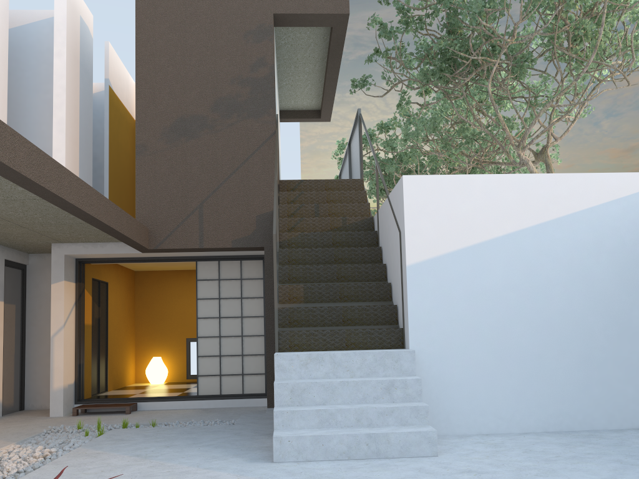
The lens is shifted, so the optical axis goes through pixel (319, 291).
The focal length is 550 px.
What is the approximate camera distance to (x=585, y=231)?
4.85 meters

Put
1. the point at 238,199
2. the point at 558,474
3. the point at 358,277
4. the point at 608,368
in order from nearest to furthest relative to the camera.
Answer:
the point at 558,474 < the point at 608,368 < the point at 358,277 < the point at 238,199

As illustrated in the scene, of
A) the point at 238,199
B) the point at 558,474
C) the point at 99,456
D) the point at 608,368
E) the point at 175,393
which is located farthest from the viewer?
the point at 175,393

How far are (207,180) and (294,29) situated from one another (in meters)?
2.70

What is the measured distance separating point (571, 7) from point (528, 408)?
496cm

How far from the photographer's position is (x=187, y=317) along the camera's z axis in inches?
400

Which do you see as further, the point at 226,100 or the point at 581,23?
the point at 226,100

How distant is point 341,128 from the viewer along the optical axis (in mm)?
19520

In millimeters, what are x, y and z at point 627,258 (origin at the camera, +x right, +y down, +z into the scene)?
(2709, -291, 4846)

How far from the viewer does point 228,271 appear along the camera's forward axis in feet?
24.9

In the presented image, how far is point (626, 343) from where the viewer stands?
4.79 metres

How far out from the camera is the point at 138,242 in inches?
249

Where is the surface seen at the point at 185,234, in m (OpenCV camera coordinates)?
(-1.66, -0.70, 6.81)

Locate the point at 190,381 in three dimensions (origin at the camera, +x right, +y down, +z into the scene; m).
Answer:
(-2.36, 1.64, 10.08)

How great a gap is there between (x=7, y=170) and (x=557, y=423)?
461 centimetres

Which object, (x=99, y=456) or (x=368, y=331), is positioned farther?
(x=368, y=331)

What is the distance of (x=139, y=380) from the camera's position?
10.0m

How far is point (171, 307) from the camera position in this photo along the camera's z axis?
10.2 metres

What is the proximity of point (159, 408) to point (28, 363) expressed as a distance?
81.2 inches

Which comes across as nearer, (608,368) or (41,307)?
(608,368)

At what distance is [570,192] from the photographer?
487cm

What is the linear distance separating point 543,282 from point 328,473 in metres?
2.60

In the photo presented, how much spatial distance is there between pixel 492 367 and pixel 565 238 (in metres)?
1.31
